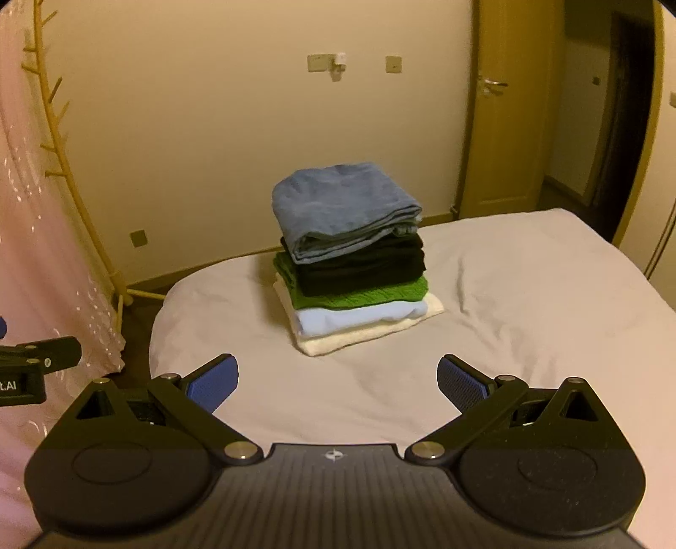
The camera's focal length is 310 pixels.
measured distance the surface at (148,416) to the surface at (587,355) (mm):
804
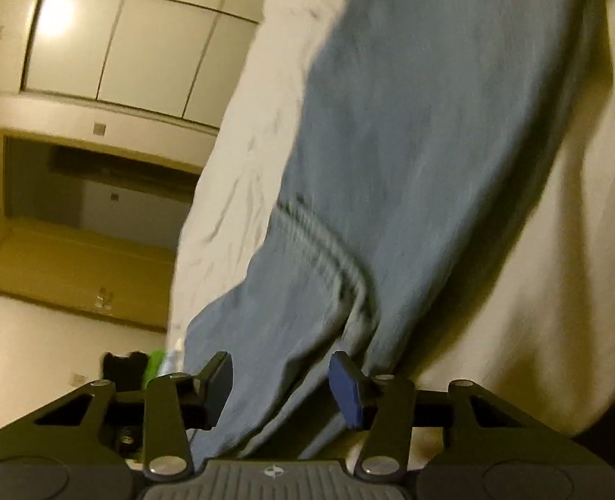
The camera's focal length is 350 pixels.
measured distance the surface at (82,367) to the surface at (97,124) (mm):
1627
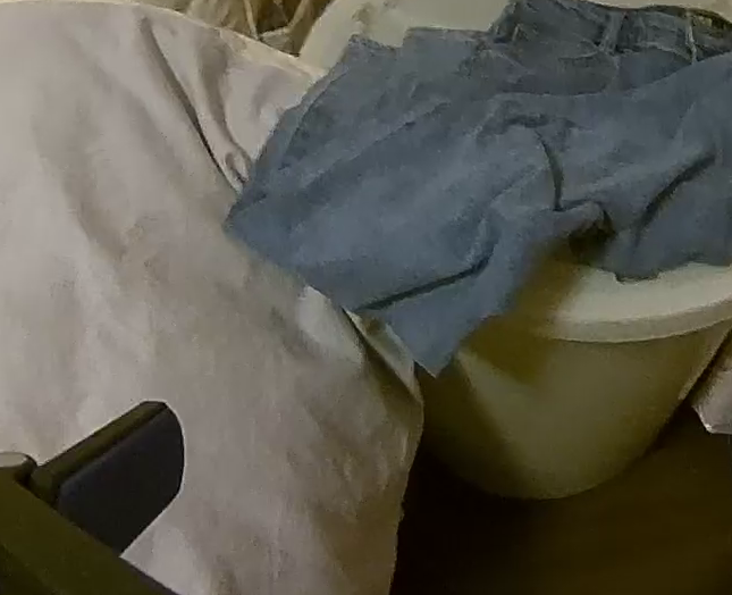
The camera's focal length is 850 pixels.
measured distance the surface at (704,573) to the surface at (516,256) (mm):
660
